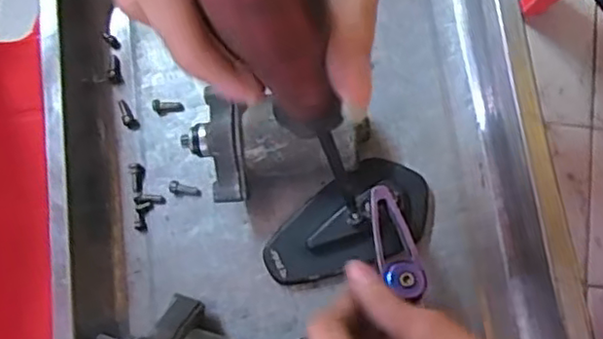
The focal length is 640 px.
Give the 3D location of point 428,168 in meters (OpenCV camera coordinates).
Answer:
(0.080, -0.001, 0.399)

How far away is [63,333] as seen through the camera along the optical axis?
1.195 ft

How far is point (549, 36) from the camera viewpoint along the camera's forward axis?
0.844m

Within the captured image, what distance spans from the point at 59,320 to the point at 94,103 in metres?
0.151

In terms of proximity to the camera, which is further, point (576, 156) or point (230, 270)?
point (576, 156)

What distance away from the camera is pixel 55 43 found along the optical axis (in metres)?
0.406

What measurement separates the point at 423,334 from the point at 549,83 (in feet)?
2.147

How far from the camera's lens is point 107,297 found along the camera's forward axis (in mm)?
413

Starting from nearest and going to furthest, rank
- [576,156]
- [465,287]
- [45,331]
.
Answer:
[465,287], [45,331], [576,156]

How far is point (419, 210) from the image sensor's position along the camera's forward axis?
392 millimetres

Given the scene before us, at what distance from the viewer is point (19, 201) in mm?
438

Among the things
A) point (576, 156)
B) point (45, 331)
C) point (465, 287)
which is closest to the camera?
point (465, 287)

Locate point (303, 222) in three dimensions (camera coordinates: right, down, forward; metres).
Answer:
(0.002, 0.033, 0.393)

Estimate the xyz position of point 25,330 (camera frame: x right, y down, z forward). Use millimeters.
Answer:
(-180, 105, 416)

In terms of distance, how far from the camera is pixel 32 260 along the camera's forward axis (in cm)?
43.5

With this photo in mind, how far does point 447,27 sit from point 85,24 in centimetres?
24.8

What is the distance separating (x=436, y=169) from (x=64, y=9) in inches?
10.61

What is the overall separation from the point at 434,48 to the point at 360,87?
24.2 centimetres

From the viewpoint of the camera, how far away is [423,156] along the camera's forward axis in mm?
401

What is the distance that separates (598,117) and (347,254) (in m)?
0.589

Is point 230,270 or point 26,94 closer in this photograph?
point 230,270

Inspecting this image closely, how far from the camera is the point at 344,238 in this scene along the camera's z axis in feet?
1.258

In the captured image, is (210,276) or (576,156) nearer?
(210,276)
